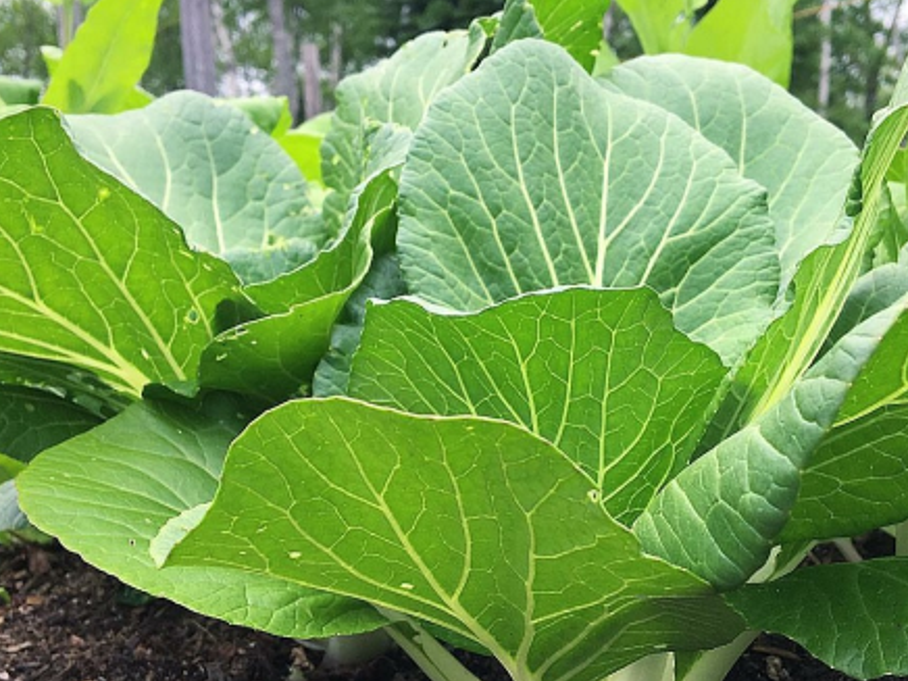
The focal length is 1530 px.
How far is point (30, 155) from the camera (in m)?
0.447
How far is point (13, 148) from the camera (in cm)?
44.5
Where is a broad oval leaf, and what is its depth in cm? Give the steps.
Pixel: (450, 540)
Endpoints: (225, 465), (734, 632)
Size in pixels = √((734 − 225)² + (632 − 465)²) = 536 px
Real size ≈ 13.9 cm
Distance = focal length × real size / size in pixels = 1530 × 13.9 / 536 = 39.7 cm
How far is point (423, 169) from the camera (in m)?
0.466
